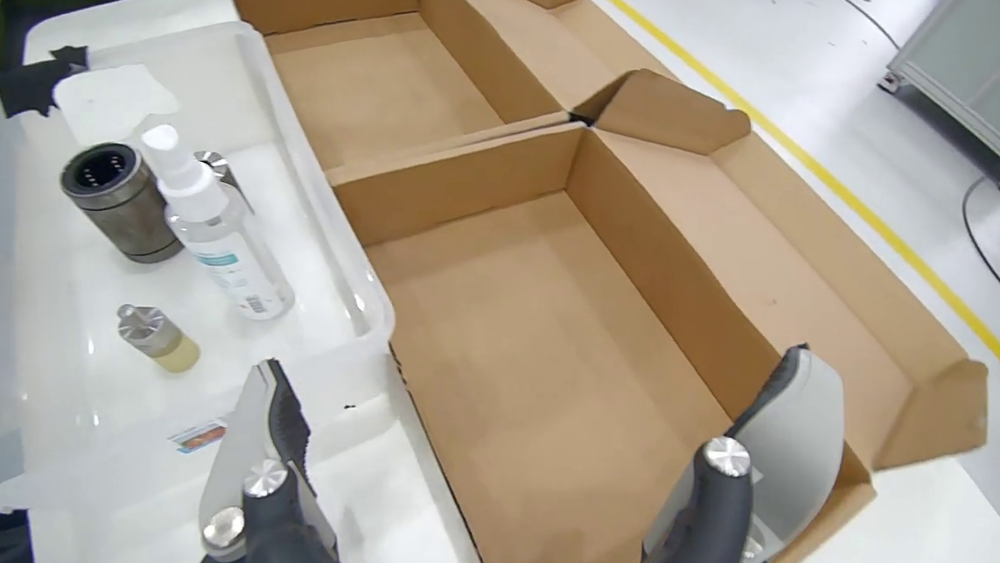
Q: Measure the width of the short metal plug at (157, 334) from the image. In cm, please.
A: 2.6
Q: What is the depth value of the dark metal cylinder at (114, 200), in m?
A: 0.259
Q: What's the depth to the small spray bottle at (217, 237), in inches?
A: 8.9
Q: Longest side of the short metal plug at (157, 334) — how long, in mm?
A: 55
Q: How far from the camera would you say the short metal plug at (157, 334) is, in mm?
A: 245
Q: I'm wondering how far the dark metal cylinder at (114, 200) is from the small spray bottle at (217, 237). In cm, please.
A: 11.0
